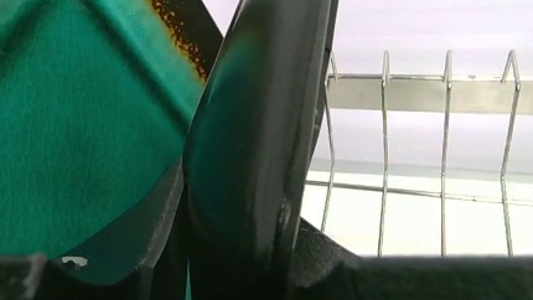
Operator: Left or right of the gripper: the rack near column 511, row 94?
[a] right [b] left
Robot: a
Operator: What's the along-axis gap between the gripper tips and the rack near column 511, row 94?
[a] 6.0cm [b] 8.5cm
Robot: b
